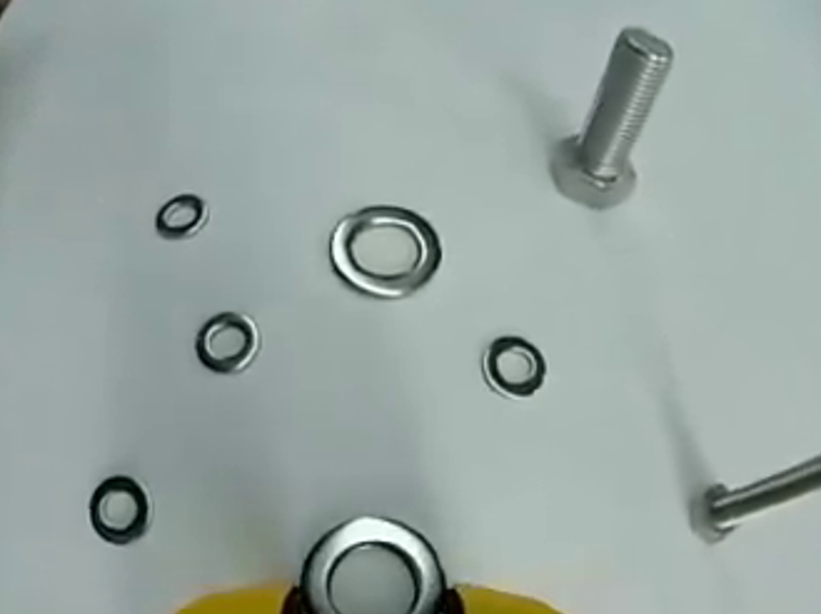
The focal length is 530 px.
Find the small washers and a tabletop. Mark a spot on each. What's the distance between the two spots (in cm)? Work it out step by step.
Small washers: at (228, 340), depth ≈ 15.2 cm
Tabletop: at (285, 28), depth ≈ 22.8 cm
Difference across the image ≈ 16.1 cm
Depth difference = 22.8 - 15.2 = 7.6 cm
Distance = √(difference across the image² + depth difference²) = √(16.1² + 7.6²) = 17.8 cm
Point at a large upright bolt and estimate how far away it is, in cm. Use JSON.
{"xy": [617, 113], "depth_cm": 14.5}
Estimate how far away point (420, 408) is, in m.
0.14
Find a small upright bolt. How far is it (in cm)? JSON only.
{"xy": [779, 490], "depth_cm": 9.5}
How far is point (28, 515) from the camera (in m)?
0.13
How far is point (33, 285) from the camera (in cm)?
16.3
